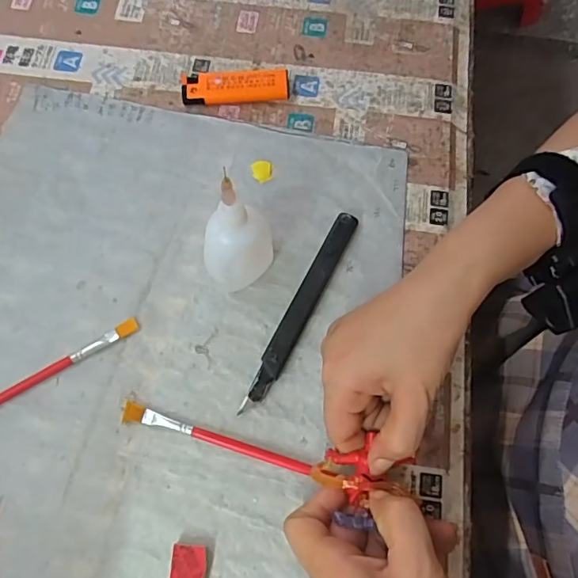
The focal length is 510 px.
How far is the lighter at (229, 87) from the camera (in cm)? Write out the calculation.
Opposite edges: (181, 91), (289, 84)
True size parallel to the image plane ~ 8.3 cm
Size in the image = sqrt((289 - 181)**2 + (91 - 84)**2) = 108 px
Depth = focal length * true size / size in the image = 510 * 8.3 / 108 = 39.2 cm
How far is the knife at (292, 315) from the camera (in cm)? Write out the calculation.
Opposite edges: (346, 213), (242, 413)
True size parallel to the image plane ~ 14.5 cm
Size in the image = sqrt((346 - 242)**2 + (413 - 213)**2) = 225 px
Depth = focal length * true size / size in the image = 510 * 14.5 / 225 = 32.9 cm
